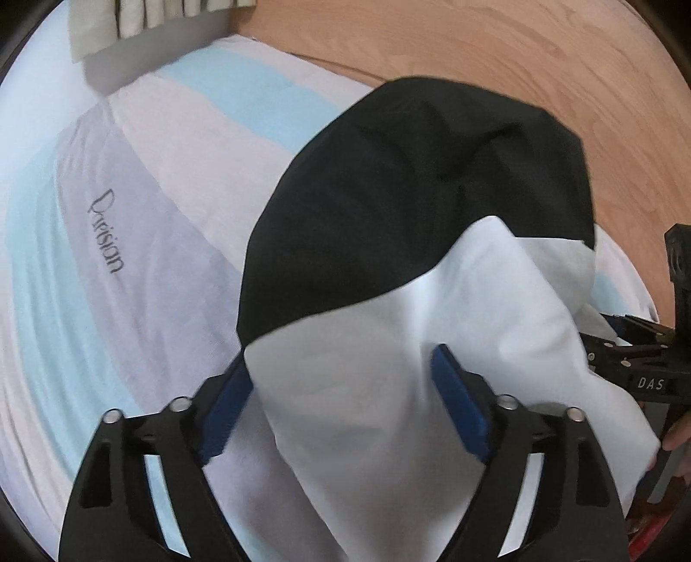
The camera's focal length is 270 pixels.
The additional distance from the camera to the point at (x=235, y=301), beyond the point at (x=213, y=487), is 57 millimeters.
The distance between the lens and the point at (x=237, y=88) is 299 millimeters.
The striped bed at pixel (x=143, y=241) is at a depth of 177 millimeters.
Measured point to point, the point at (x=358, y=215) and the striped bed at pixel (x=143, y=241) are 182 millimeters apart.
The distance from the camera to the point at (x=297, y=200) is 153 millimeters.
The distance between the lens and the point at (x=358, y=215) is 156 millimeters.
The distance between the camera and the point at (x=219, y=359) comes out to 146 millimeters.
The picture puts the point at (x=217, y=477) at a depth of 113 millimeters.
